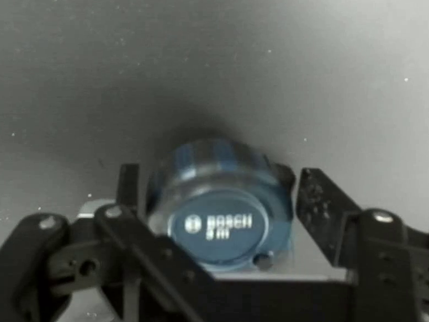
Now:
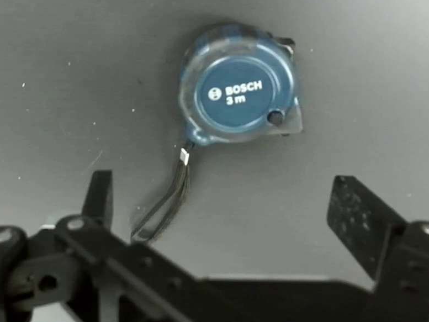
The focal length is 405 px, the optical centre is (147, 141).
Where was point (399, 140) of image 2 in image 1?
hidden
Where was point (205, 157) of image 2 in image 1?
hidden
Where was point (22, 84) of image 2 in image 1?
out of view
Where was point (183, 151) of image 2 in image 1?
hidden
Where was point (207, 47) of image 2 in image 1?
moved
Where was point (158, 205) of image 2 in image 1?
hidden
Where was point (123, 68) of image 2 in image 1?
[82, 144]
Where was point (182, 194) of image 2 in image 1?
hidden
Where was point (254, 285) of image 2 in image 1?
on the gripper
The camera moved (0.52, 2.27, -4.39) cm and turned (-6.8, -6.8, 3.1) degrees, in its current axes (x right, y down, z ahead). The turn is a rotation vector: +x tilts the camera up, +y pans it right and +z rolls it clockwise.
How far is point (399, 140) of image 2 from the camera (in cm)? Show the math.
Same point in image 1: hidden, so can't triangulate
Depth by eye ≈ 24.1 cm
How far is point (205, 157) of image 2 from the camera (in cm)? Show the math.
Same point in image 1: hidden, so can't triangulate
Depth by eye ≈ 26.1 cm
